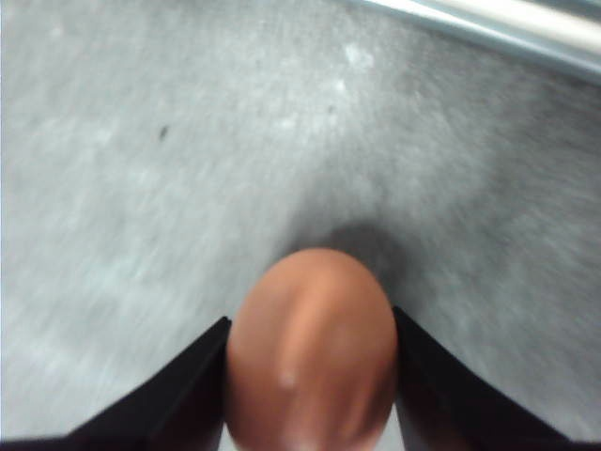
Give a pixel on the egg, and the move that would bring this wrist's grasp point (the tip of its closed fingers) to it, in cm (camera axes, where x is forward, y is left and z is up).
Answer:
(310, 352), offset (-4.0, 0.1, 0.4)

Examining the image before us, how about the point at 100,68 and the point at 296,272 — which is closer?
the point at 296,272

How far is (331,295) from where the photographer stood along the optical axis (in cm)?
9.0

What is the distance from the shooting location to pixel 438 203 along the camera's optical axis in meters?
0.128

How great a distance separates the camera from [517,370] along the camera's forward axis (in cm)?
12.4

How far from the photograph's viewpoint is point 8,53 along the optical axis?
15.5 cm

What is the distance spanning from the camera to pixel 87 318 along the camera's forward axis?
5.74 inches

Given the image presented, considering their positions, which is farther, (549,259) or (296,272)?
(549,259)

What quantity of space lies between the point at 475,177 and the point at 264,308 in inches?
3.01

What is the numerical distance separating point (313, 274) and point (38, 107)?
0.408 ft

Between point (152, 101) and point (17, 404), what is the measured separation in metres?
0.117

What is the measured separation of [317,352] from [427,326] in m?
0.057

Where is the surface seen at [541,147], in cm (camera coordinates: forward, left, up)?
(12.4, -6.8, 2.3)

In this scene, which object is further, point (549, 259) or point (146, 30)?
point (146, 30)

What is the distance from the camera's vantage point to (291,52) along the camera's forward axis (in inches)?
5.40

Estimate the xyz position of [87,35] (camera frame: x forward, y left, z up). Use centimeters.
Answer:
(14.9, 7.7, 6.6)

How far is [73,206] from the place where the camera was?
148mm

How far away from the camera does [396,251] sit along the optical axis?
130mm
